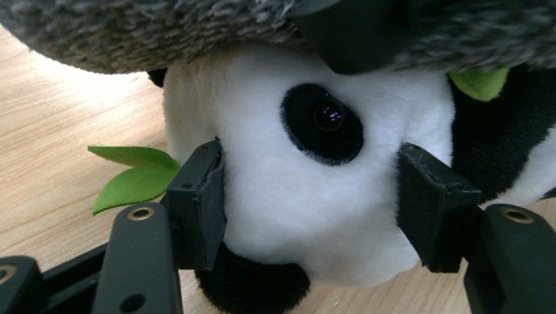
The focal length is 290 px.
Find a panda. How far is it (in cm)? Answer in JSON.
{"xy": [311, 126], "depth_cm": 8.0}
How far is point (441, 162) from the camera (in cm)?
7.3
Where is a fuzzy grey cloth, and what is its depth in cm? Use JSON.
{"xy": [176, 35], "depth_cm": 7.2}
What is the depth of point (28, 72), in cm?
18.0
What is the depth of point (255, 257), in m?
0.082
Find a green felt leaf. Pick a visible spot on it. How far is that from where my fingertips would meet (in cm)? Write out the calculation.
Where the fingertips would meet: at (303, 162), depth ≈ 11.2 cm
Green felt leaf: at (479, 84), depth ≈ 8.4 cm
Ahead = object depth − fingertip depth = 8.4 − 11.2 = -2.8 cm
Right of the fingertips ≈ 5.0 cm
Down from the fingertips ≈ -2.4 cm
Total distance = √(ahead² + right² + down²) = √((-2.8)² + 5.0² + (-2.4)²) = 6.2 cm
